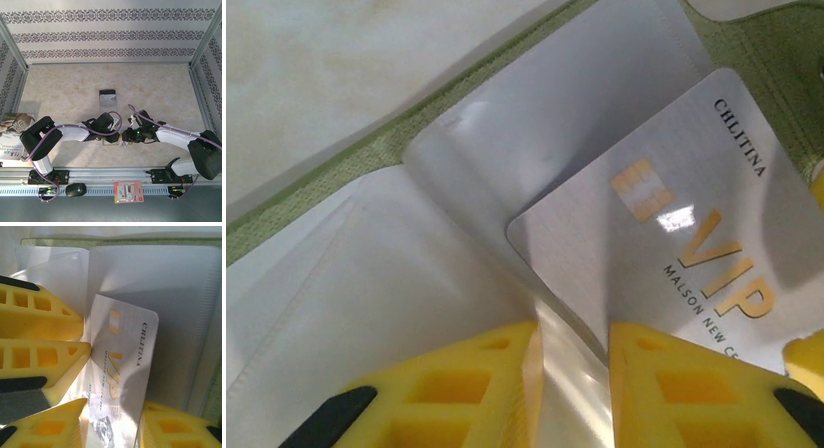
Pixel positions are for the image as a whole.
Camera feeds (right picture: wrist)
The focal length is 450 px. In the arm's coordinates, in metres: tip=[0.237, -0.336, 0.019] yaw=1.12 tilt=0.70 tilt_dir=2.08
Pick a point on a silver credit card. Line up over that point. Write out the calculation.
Silver credit card: at (701, 222)
Going straight down, the gripper lands at: (572, 342)
Error right in the picture ≈ 0.022 m
Error up in the picture ≈ 0.025 m
Picture right, in the arm's axes = (cos(yaw), sin(yaw)) = (cos(1.12), sin(1.12)) = (0.436, 0.900)
Picture up, in the arm's axes = (-sin(yaw), cos(yaw)) = (-0.900, 0.436)
Move = error right · picture right + error up · picture up = 0.022 · (0.436, 0.900) + 0.025 · (-0.900, 0.436) = (-0.013, 0.031) m
Target = tip + move = (0.237, -0.336) + (-0.013, 0.031) = (0.224, -0.305) m
Length of the move = √((-0.013)² + 0.031²) = 0.034 m
Lined up already (within 0.02 m)? 0.034 ≥ 0.02, so no
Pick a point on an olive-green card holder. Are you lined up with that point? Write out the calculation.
Olive-green card holder: at (768, 42)
Going straight down, the gripper lands at: (572, 342)
Error right in the picture ≈ 0.060 m
Error up in the picture ≈ 0.077 m
Picture right, in the arm's axes = (cos(yaw), sin(yaw)) = (cos(1.12), sin(1.12)) = (0.436, 0.900)
Picture up, in the arm's axes = (-sin(yaw), cos(yaw)) = (-0.900, 0.436)
Move = error right · picture right + error up · picture up = 0.060 · (0.436, 0.900) + 0.077 · (-0.900, 0.436) = (-0.043, 0.088) m
Target = tip + move = (0.237, -0.336) + (-0.043, 0.088) = (0.194, -0.248) m
Length of the move = √((-0.043)² + 0.088²) = 0.098 m
Lined up (within 0.02 m)? 0.098 ≥ 0.02, so no
